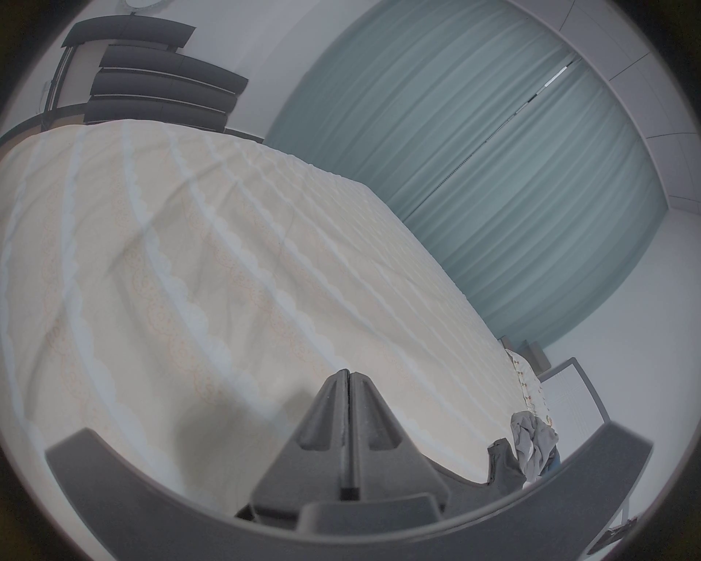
**Question:** From where this photo was taken, how far away is the spot at (428, 352)?
**Answer:** 31 cm

**Question:** Depth of the spot at (359, 128) from the viewer?
**Answer:** 122 cm

**Question:** Can you tell how far the spot at (346, 150) is from the camera?
**Answer:** 132 cm

**Question:** What's the spatial distance between the spot at (211, 201) and the spot at (359, 128)?
**Answer:** 151 cm

**Question:** Which is at less depth: the spot at (211, 201) or the spot at (504, 331)?
**Answer:** The spot at (211, 201)

**Question:** Along the viewing direction, how far away is the spot at (375, 332)?
**Answer:** 24 cm

**Question:** How far does the camera sit from the spot at (380, 145)?
**Answer:** 120 cm

**Question:** How far is the spot at (504, 331) located from the spot at (380, 145)?
**Answer:** 175 cm

